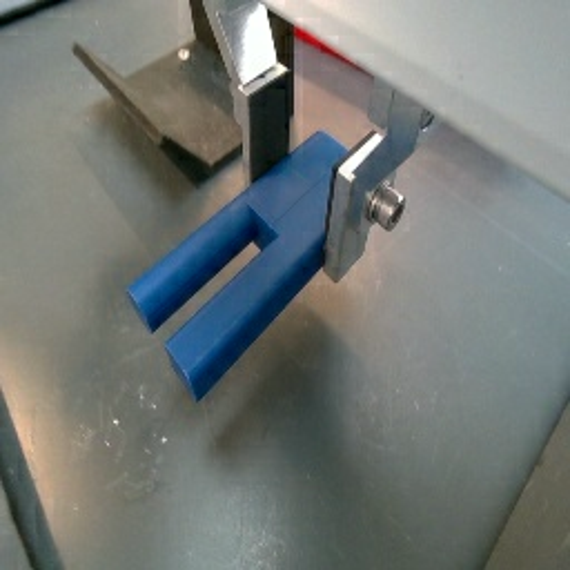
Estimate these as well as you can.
The spot at pixel (96, 259) to the spot at pixel (312, 163), how far? (Unit: cm) Tell me briefly.
Answer:
It comes to 13 centimetres.
Tell me the distance between the camera and the spot at pixel (179, 121). (Unit: cm) Tell me briefly.
Answer:
25 centimetres or so.
Of the two, the spot at pixel (344, 408) and the spot at pixel (181, 221), which is closest to the camera? Tell me briefly.
Answer:
The spot at pixel (344, 408) is nearer the lens.
